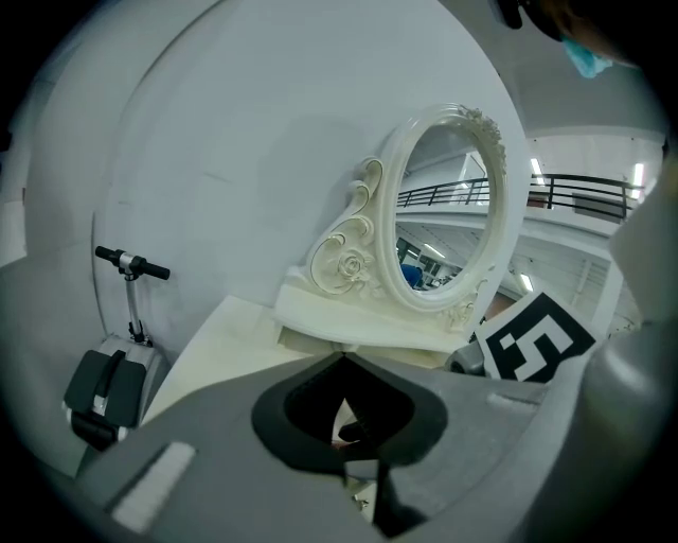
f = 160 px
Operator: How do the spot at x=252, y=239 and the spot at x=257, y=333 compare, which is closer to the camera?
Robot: the spot at x=257, y=333
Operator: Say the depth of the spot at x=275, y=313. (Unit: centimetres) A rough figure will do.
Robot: 23 cm
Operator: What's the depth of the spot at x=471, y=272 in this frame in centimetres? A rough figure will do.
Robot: 48 cm
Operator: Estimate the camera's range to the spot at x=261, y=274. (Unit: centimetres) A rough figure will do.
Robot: 35 cm
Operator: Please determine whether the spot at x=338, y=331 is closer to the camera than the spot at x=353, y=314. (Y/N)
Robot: Y
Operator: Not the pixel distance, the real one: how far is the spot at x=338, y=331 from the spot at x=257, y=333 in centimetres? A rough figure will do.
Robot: 16 cm
